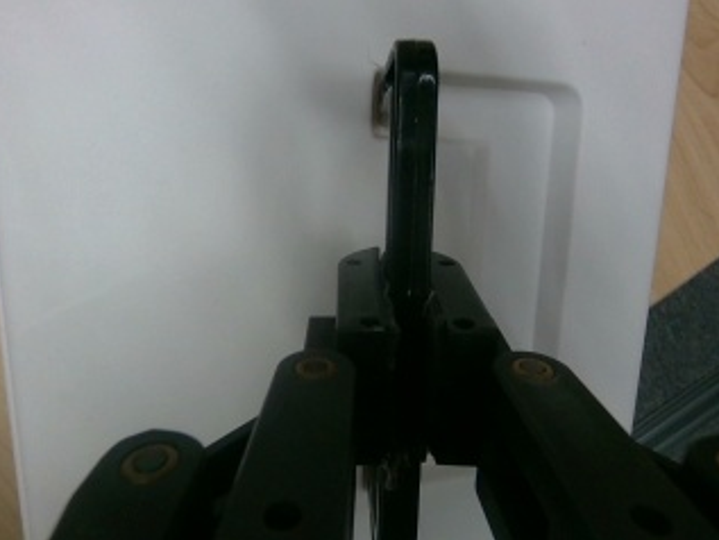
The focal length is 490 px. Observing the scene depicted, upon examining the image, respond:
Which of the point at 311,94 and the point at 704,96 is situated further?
the point at 704,96

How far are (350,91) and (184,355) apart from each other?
107 millimetres

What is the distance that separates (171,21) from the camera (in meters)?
0.151

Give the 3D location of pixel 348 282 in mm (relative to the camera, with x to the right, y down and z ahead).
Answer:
(-2, 2, 95)

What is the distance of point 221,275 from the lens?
167 millimetres

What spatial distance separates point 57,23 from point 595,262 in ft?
0.678

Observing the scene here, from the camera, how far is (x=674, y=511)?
1.96 inches

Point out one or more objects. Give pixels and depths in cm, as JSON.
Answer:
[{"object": "white lid", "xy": [184, 225], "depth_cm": 16.2}]

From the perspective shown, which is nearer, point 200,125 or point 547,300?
point 200,125

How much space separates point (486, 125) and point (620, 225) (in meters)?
0.071

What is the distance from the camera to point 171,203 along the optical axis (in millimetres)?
160

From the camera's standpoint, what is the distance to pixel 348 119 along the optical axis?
16.9cm

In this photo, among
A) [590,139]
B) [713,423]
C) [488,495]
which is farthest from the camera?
[713,423]

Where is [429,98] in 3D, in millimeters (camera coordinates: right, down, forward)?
(11, -28, 81)

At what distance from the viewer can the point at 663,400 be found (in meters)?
0.968

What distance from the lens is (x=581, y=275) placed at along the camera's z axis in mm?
200

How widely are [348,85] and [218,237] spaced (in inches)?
2.67

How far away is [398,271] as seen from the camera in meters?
0.088
